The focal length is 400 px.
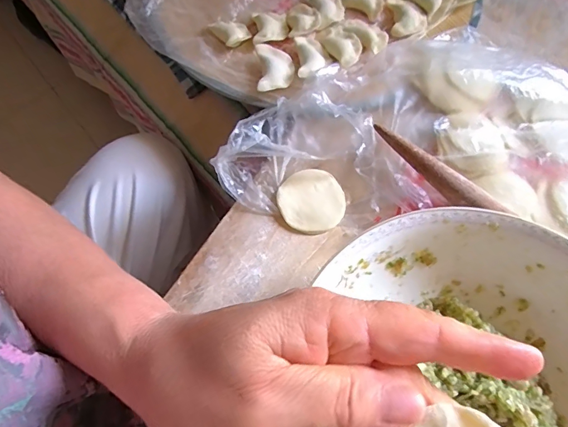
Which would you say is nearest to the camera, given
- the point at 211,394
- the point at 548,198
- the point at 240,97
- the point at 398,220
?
the point at 211,394

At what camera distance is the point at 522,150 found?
1.087 feet

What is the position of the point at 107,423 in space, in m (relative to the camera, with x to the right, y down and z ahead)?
(-0.084, 0.100, 0.192)

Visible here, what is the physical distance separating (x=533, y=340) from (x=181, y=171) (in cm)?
39.1

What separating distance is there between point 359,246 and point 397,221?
1.19 inches

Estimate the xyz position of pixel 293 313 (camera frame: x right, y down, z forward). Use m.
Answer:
(0.003, 0.035, 0.142)

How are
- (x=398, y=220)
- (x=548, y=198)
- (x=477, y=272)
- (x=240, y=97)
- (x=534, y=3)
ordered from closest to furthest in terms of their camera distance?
(x=398, y=220) < (x=477, y=272) < (x=548, y=198) < (x=240, y=97) < (x=534, y=3)

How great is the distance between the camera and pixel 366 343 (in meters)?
0.141

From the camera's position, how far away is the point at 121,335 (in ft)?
0.532

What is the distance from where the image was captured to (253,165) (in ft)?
1.153

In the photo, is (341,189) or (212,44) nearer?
(341,189)

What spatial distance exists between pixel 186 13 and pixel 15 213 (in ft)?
1.032

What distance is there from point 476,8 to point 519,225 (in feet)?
0.955

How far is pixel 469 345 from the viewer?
0.142m

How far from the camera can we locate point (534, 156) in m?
0.325

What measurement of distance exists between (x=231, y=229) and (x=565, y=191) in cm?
26.4

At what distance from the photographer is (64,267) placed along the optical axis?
0.636 ft

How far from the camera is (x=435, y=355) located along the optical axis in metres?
0.144

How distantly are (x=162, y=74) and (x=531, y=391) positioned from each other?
0.523 metres

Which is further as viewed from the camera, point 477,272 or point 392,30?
point 392,30

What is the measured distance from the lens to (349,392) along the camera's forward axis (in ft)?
0.438

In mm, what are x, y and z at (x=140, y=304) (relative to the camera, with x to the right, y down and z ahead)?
(-65, 41, 181)

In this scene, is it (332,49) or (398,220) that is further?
(332,49)
